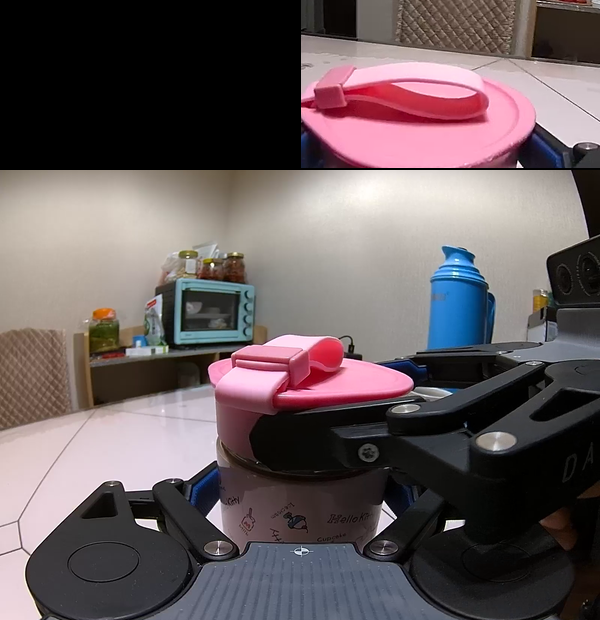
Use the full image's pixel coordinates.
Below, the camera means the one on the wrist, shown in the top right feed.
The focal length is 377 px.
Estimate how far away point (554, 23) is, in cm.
121.8
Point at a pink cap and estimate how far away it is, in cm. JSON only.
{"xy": [418, 153], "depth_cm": 10.9}
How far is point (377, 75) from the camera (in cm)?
13.7
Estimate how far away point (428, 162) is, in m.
0.104
